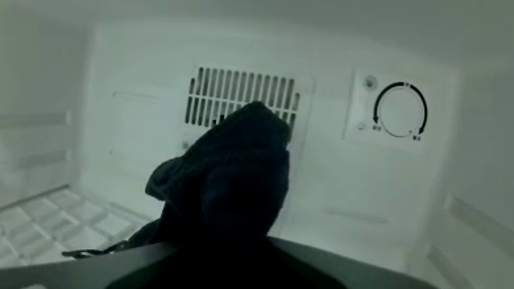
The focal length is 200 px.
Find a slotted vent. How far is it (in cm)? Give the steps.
Position in the image: (220, 93)
Edge pixels: (189, 95), (299, 108)
Span in pixels = sqrt((299 - 189)^2 + (108 - 95)^2) = 111 px
True span: about 8.5 cm
Distance from the camera = focal length * true span / span in pixels = 200 * 8.5 / 111 = 15.3 cm
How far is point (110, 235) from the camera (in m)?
0.14
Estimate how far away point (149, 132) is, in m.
0.17
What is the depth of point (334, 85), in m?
0.13
